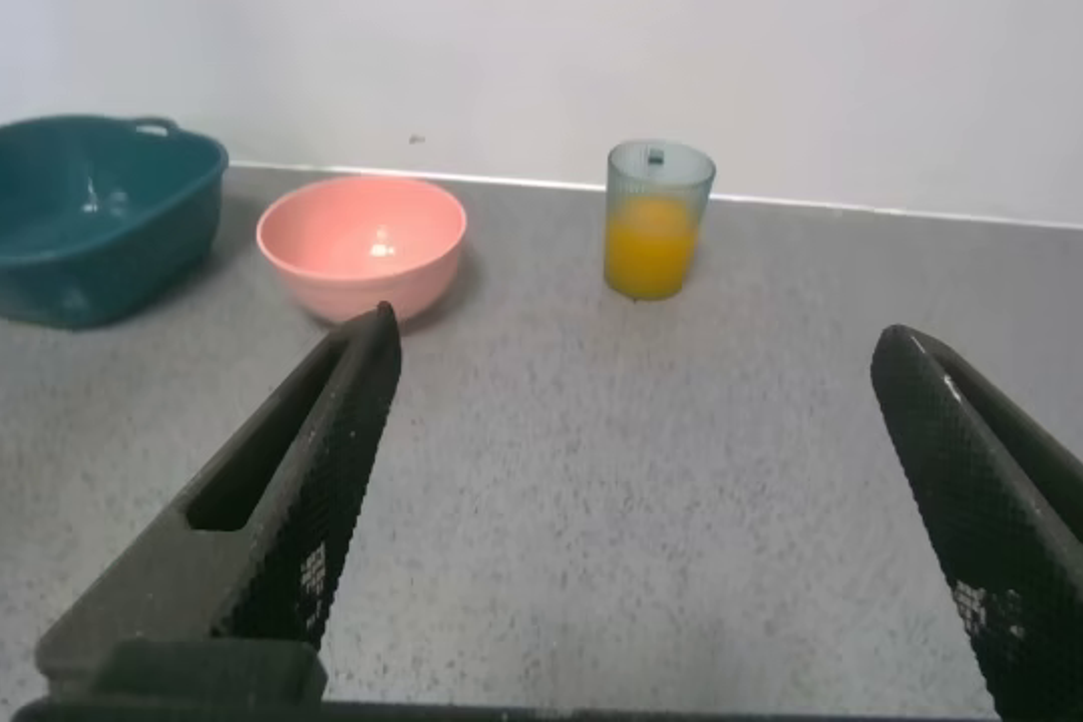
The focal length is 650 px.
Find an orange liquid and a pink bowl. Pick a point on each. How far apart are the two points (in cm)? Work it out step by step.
Orange liquid: pixel (650, 243), depth ≈ 51.0 cm
Pink bowl: pixel (359, 233), depth ≈ 53.7 cm
Gap across the image ≈ 23.7 cm
Depth gap = 53.7 - 51.0 = 2.7 cm
Straight-line distance = √(gap across the image² + depth gap²) = √(23.7² + 2.7²) = 23.9 cm
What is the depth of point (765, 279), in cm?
58.6
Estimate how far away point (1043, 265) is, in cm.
64.1
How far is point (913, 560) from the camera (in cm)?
37.3
